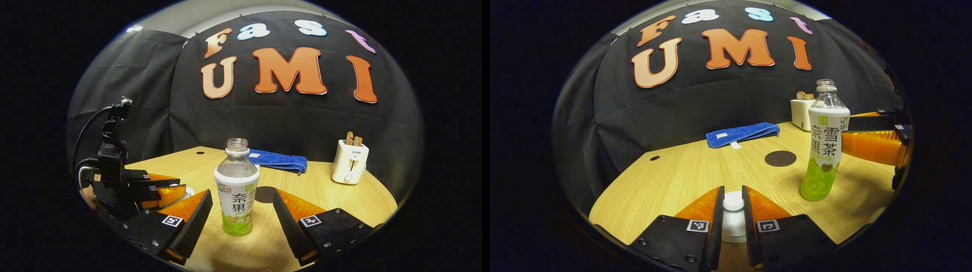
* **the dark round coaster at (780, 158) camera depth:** 34.2 cm
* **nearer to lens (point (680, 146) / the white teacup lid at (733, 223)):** The white teacup lid at (733, 223)
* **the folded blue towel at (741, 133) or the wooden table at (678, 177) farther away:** The folded blue towel
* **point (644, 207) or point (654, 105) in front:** Point (644, 207)
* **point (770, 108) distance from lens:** 65.0 cm
